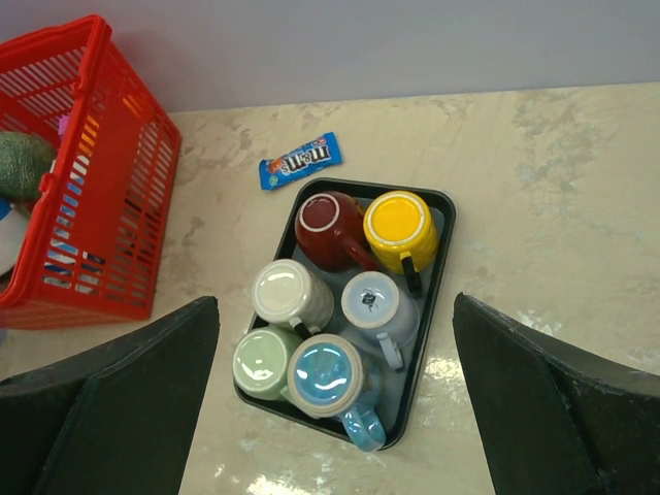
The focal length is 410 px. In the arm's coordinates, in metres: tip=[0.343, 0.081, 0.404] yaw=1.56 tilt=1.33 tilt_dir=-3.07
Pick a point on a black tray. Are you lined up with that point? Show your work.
Black tray: pixel (393, 409)
Where the gripper would land if it went straight down: (437, 401)
Error right in the picture ≈ -0.054 m
Error up in the picture ≈ -0.009 m
Picture right, in the arm's axes = (cos(yaw), sin(yaw)) = (cos(1.56), sin(1.56)) = (0.011, 1.000)
Picture up, in the arm's axes = (-sin(yaw), cos(yaw)) = (-1.000, 0.011)
Move = error right × picture right + error up × picture up = -0.054 × (0.011, 1.000) + (-0.009) × (-1.000, 0.011) = (0.008, -0.054) m
New position = tip + move = (0.343, 0.081) + (0.008, -0.054) = (0.351, 0.027) m
Length of the move = √(0.008² + (-0.054)²) = 0.055 m
Lined up (within 0.02 m)? 0.055 ≥ 0.02, so no
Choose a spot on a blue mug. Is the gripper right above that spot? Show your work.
Blue mug: pixel (335, 382)
Where the gripper would land if it went straight down: (437, 401)
Error right in the picture ≈ -0.089 m
Error up in the picture ≈ 0.011 m
Picture right, in the arm's axes = (cos(yaw), sin(yaw)) = (cos(1.56), sin(1.56)) = (0.011, 1.000)
Picture up, in the arm's axes = (-sin(yaw), cos(yaw)) = (-1.000, 0.011)
Move = error right × picture right + error up × picture up = -0.089 × (0.011, 1.000) + 0.011 × (-1.000, 0.011) = (-0.012, -0.089) m
New position = tip + move = (0.343, 0.081) + (-0.012, -0.089) = (0.331, -0.008) m
Length of the move = √((-0.012)² + (-0.089)²) = 0.090 m
Lined up (within 0.02 m)? 0.090 ≥ 0.02, so no
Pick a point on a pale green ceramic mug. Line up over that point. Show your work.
Pale green ceramic mug: pixel (262, 355)
Where the gripper would land if it went straight down: (437, 401)
Error right in the picture ≈ -0.188 m
Error up in the picture ≈ 0.048 m
Picture right, in the arm's axes = (cos(yaw), sin(yaw)) = (cos(1.56), sin(1.56)) = (0.011, 1.000)
Picture up, in the arm's axes = (-sin(yaw), cos(yaw)) = (-1.000, 0.011)
Move = error right × picture right + error up × picture up = -0.188 × (0.011, 1.000) + 0.048 × (-1.000, 0.011) = (-0.050, -0.187) m
New position = tip + move = (0.343, 0.081) + (-0.050, -0.187) = (0.293, -0.106) m
Length of the move = √((-0.050)² + (-0.187)²) = 0.194 m
Lined up before moving (within 0.02 m)? 0.194 ≥ 0.02, so no
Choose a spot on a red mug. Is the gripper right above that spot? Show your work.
Red mug: pixel (331, 237)
Where the gripper would land if it went straight down: (437, 401)
Error right in the picture ≈ -0.108 m
Error up in the picture ≈ 0.196 m
Picture right, in the arm's axes = (cos(yaw), sin(yaw)) = (cos(1.56), sin(1.56)) = (0.011, 1.000)
Picture up, in the arm's axes = (-sin(yaw), cos(yaw)) = (-1.000, 0.011)
Move = error right × picture right + error up × picture up = -0.108 × (0.011, 1.000) + 0.196 × (-1.000, 0.011) = (-0.197, -0.106) m
New position = tip + move = (0.343, 0.081) + (-0.197, -0.106) = (0.146, -0.025) m
Length of the move = √((-0.197)² + (-0.106)²) = 0.224 m
Lined up (within 0.02 m)? 0.224 ≥ 0.02, so no
